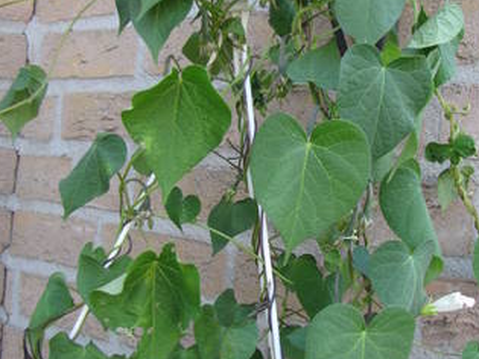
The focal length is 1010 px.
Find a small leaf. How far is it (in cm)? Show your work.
Pixel: (93, 172)
Opposite edges: (64, 216), (120, 137)
Size in pixels = √((120 - 64)² + (216 - 137)²) = 97 px
True size ≈ 11.3 cm
Distance from the camera = focal length · true size / size in pixels = 1010 · 11.3 / 97 = 117.7 cm
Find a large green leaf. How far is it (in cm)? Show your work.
Pixel: (307, 174)
Opposite edges: (275, 227), (341, 120)
Size in pixels = √((341 - 275)² + (227 - 120)²) = 126 px
True size ≈ 11.6 cm
Distance from the camera = focal length · true size / size in pixels = 1010 · 11.6 / 126 = 93.0 cm
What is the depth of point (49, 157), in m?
1.702
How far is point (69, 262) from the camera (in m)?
1.658
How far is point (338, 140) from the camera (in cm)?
93.7
